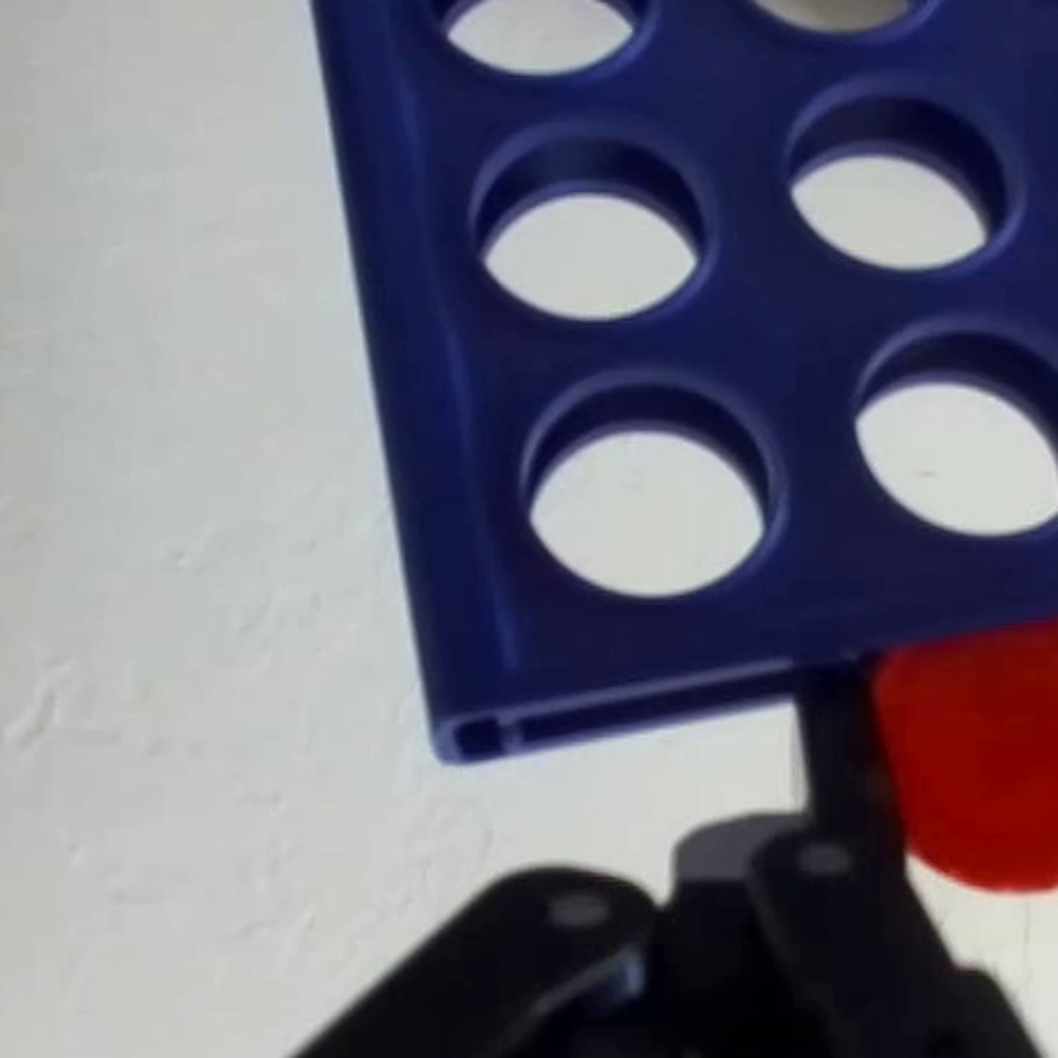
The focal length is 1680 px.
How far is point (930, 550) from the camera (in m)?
0.170
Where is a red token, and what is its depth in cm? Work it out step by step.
Location: (1017, 798)
Edge pixels: (1004, 629), (1056, 890)
Size in the image = √((1056 - 1004)² + (890 - 629)²) = 266 px
Physical size ≈ 2.6 cm
Depth = focal length × physical size / size in the image = 1680 × 2.6 / 266 = 16.4 cm
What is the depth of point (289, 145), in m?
0.330
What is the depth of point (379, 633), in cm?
30.1
